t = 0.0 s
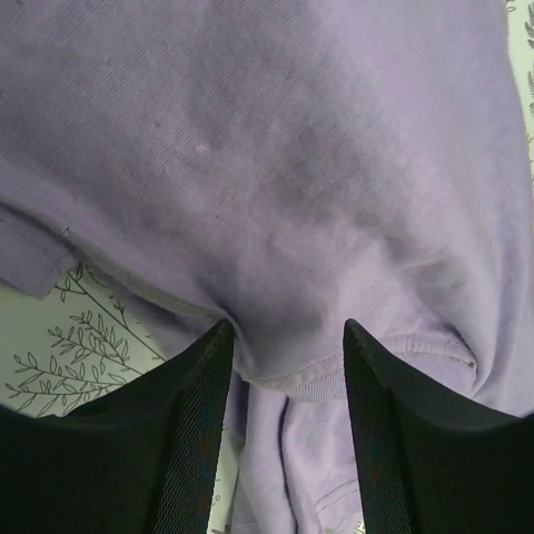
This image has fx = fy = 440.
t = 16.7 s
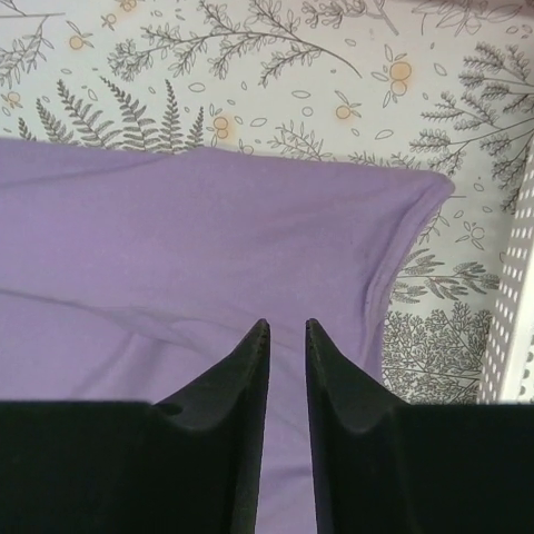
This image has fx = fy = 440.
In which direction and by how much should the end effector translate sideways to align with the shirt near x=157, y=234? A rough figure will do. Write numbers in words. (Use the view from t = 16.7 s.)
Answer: left by nine centimetres
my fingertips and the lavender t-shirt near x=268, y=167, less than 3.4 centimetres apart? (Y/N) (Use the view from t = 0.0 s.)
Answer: N
